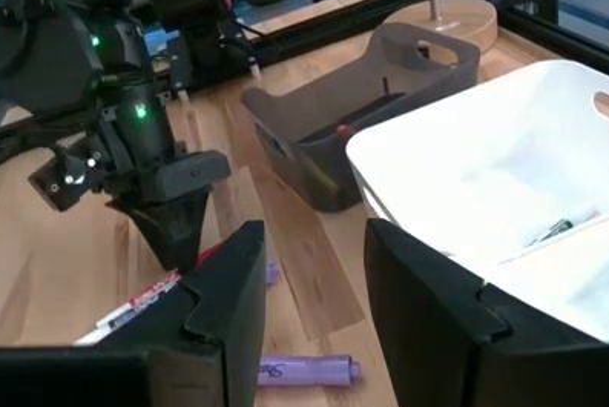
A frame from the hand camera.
Input: What's the left-right and up-down distance between where the gripper is pointing and the purple marker located at [333, 369] in cm?
Output: Right by 2.6 centimeters, down by 17.3 centimeters.
Input: What depth would a depth sensor at the camera report for the purple marker located at [333, 369] in cm?
Output: ~30.2 centimeters.
